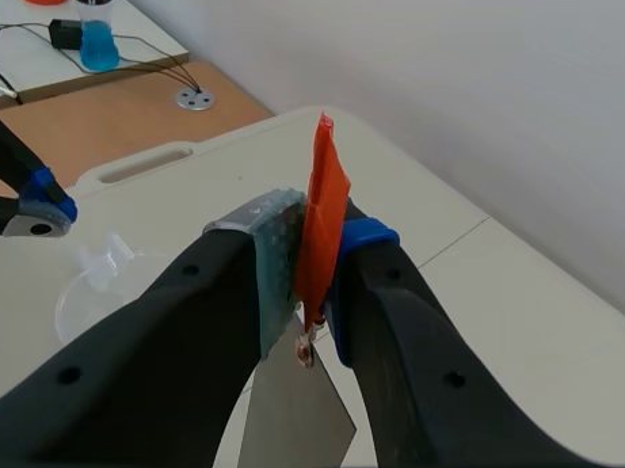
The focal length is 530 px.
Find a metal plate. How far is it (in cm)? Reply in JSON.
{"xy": [195, 101], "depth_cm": 103.9}
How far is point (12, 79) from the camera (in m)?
0.95
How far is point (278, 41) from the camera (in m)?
0.97
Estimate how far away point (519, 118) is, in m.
0.70
